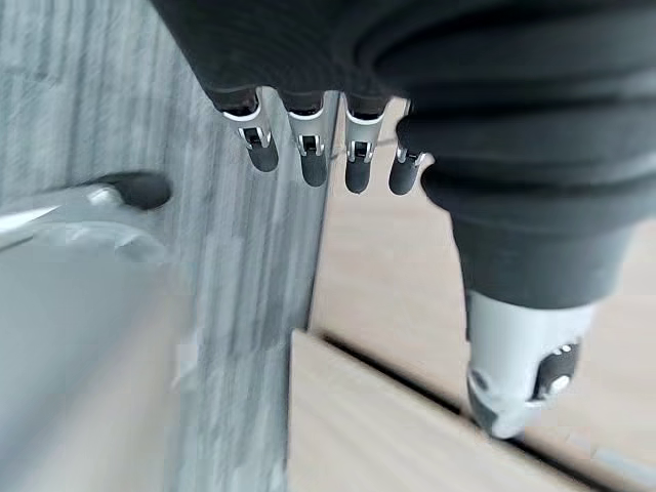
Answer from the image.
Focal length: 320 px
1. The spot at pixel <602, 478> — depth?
Roughly 36.8 cm from the viewpoint.
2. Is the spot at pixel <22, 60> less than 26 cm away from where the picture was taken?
no
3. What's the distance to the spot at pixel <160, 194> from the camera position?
That's 56.7 cm.
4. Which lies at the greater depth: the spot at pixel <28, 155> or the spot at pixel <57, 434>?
The spot at pixel <28, 155> is more distant.
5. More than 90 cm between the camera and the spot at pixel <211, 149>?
no
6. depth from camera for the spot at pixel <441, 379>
It's roughly 52.6 cm from the lens.
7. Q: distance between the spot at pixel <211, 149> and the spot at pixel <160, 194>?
Just about 12.8 cm.
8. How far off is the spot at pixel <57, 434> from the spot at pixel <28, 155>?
roughly 47.3 cm
